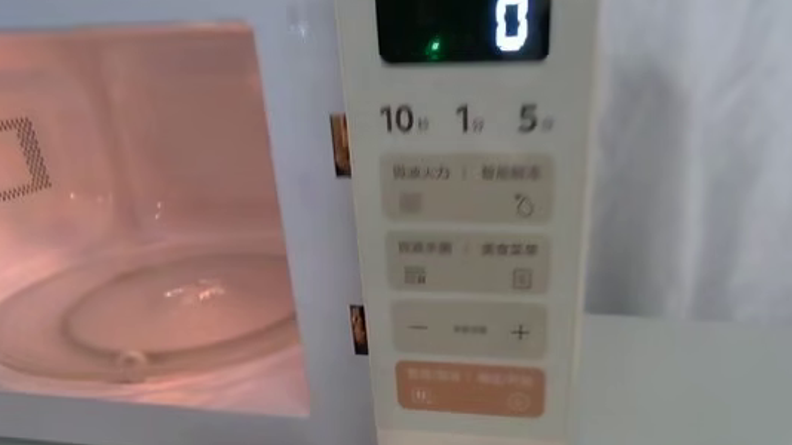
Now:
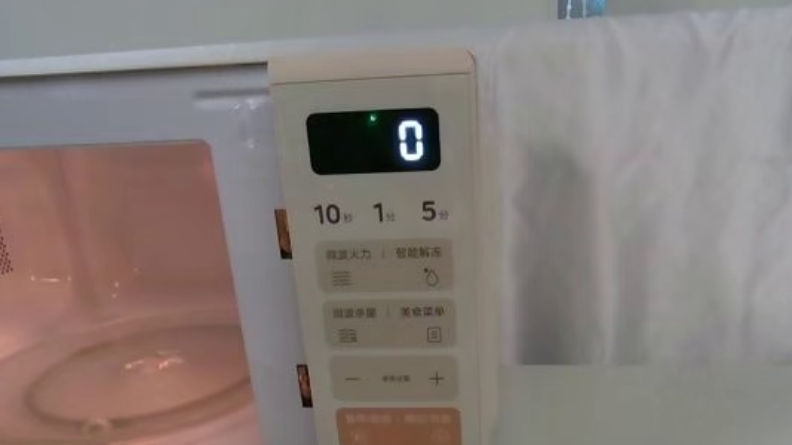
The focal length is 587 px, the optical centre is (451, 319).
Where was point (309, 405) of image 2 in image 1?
[363, 353]
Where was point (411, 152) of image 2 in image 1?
[511, 37]
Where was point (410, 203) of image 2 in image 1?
[504, 107]
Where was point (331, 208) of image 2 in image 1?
[402, 111]
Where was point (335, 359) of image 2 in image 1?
[398, 302]
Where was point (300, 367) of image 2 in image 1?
[354, 307]
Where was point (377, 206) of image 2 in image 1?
[461, 110]
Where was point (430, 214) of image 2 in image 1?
[530, 122]
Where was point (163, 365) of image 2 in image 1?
[204, 295]
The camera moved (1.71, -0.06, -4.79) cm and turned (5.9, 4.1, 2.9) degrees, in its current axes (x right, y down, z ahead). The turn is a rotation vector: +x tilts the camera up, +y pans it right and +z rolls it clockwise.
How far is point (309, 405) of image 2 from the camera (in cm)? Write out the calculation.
Match in image 1: (363, 353)
Lens distortion: small
Corrected for the turn = (363, 353) rotated by (-5.9, -4.1, -2.9) degrees = (322, 421)
Disparity in y = 421 - 405 = 16 px
Pixels from centre = 421 - 319 = 102 px
Depth = (focal length * move down - pixels from centre * move ahead) / disparity = (587 * (-0.06) - 102 * (-4.79)) / 16 = (-35.22 - (-488.58)) / 16 = 453.36 / 16 = 28.3 cm
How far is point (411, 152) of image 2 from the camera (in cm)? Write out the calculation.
Match in image 1: (511, 37)
Lens distortion: small
Corrected for the turn = (511, 37) rotated by (-5.9, -4.1, -2.9) degrees = (455, 108)
Disparity in x = 455 - 411 = 44 px
Pixels from centre = 455 - 451 = 4 px
Depth = (focal length * move right - pixels from centre * move ahead) / disparity = (587 * 1.71 - 4 * (-4.79)) / 44 = (1003.77 - (-19.16)) / 44 = 1022.93 / 44 = 23.2 cm
